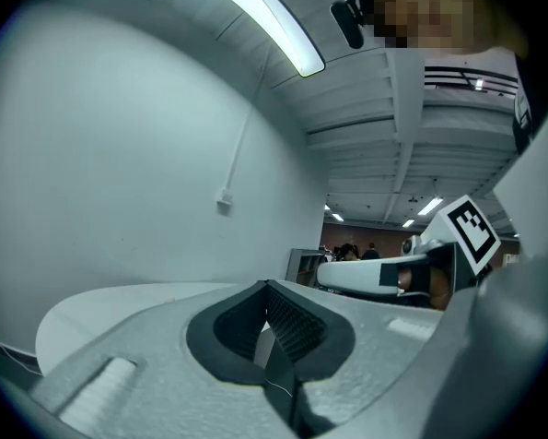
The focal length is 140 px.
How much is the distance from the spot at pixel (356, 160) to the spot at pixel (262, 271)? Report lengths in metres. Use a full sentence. In the real scene, the spot at pixel (356, 160) and the spot at pixel (262, 271) are separated by 2.302 metres, point to point.
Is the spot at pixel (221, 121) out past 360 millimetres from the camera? yes
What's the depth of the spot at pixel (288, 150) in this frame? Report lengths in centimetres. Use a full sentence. Relative to the camera, the spot at pixel (288, 150) sits at a depth of 144.6 centimetres.
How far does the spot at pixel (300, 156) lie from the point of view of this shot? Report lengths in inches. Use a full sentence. From where the picture was taken, the spot at pixel (300, 156) is about 65.6 inches away.
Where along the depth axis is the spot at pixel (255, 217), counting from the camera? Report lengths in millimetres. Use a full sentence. The range from the camera to the spot at pixel (255, 217) is 1148 millimetres.
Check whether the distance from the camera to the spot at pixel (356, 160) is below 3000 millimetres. yes
